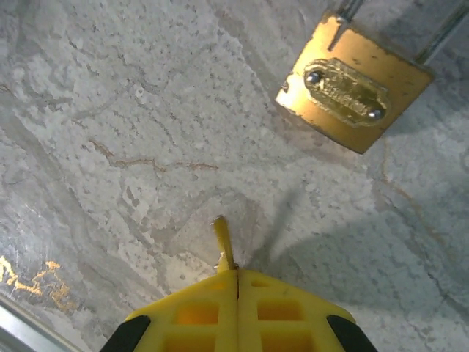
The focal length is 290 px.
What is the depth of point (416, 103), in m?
0.084
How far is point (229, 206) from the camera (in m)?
0.096
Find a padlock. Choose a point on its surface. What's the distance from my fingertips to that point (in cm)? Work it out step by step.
Where the fingertips would meet: at (238, 284), depth ≈ 9.3 cm
Padlock: at (349, 84), depth ≈ 6.9 cm
Ahead = object depth - fingertip depth = 6.9 - 9.3 = -2.4 cm
Right of the fingertips ≈ 2.7 cm
Down from the fingertips ≈ -5.8 cm
Distance = √(ahead² + right² + down²) = √((-2.4)² + 2.7² + (-5.8)²) = 6.8 cm
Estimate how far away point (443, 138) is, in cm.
8.4
